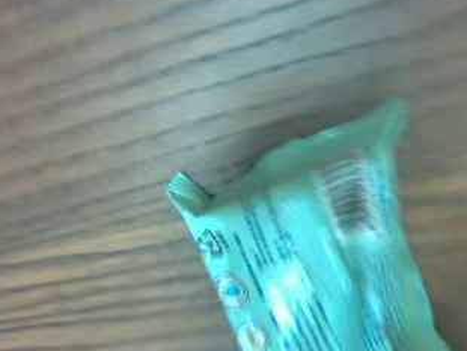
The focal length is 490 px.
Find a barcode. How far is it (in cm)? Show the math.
Location: (342, 177)
Edge pixels: (340, 161), (358, 234)
Span in the image = sqrt((358 - 340)**2 + (234 - 161)**2) = 75 px
Actual span ~ 2.2 cm
Depth = focal length * actual span / span in the image = 490 * 2.2 / 75 = 14.4 cm
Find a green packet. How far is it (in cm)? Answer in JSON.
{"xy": [299, 235], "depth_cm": 14.7}
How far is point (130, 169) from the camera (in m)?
0.174
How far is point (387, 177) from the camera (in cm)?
15.0
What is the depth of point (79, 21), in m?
0.162
